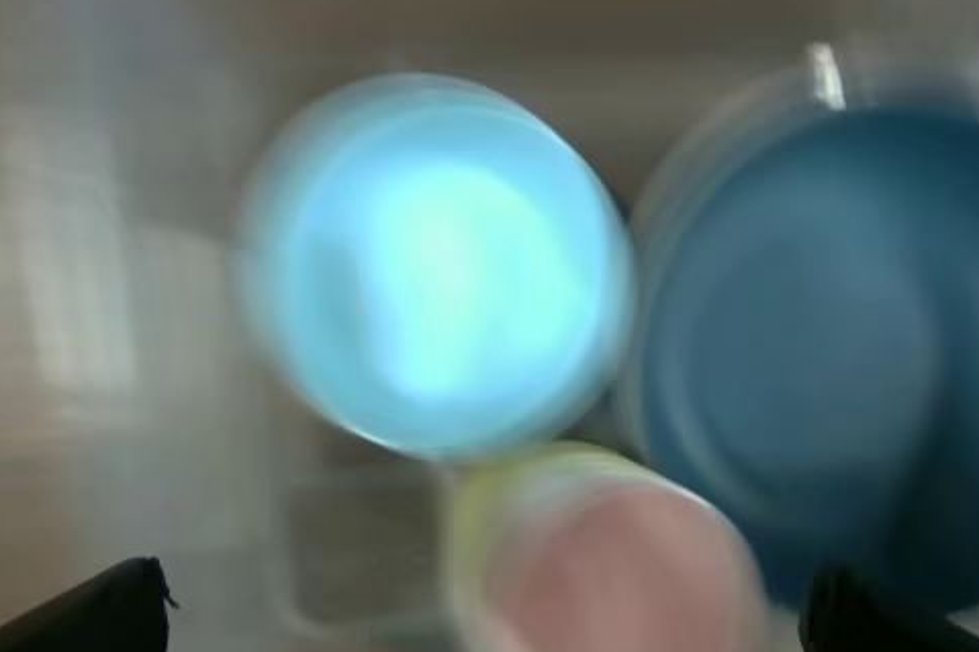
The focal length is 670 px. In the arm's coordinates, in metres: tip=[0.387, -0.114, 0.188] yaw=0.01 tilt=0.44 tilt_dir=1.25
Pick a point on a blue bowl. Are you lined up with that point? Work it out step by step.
Blue bowl: at (434, 264)
Where the gripper would land: (427, 442)
Error right in the picture ~ 0.005 m
Error up in the picture ~ 0.064 m
Picture right, in the arm's axes = (cos(yaw), sin(yaw)) = (cos(0.01), sin(0.01)) = (1.000, 0.010)
Picture up, in the arm's axes = (-sin(yaw), cos(yaw)) = (-0.010, 1.000)
Move = error right * picture right + error up * picture up = 0.005 * (1.000, 0.010) + 0.064 * (-0.010, 1.000) = (0.004, 0.064) m
Target = tip + move = (0.387, -0.114) + (0.004, 0.064) = (0.391, -0.050) m
Distance to move = sqrt(0.004**2 + 0.064**2) = 0.064 m
Lined up (within 0.02 m)? 0.064 >= 0.02, so no
